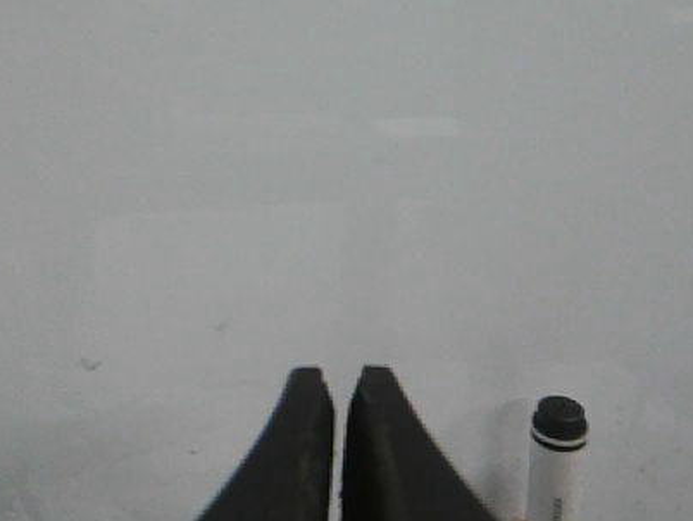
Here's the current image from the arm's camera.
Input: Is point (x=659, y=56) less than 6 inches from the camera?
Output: No.
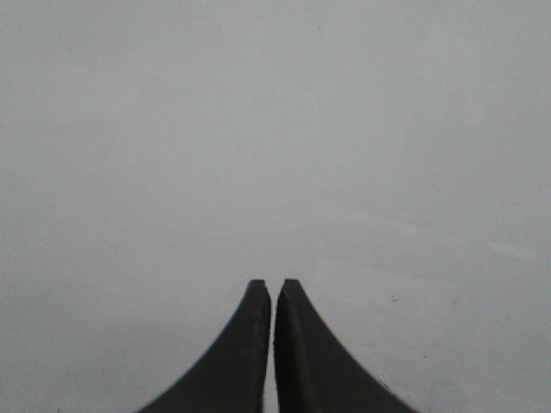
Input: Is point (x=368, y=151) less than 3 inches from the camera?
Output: No.
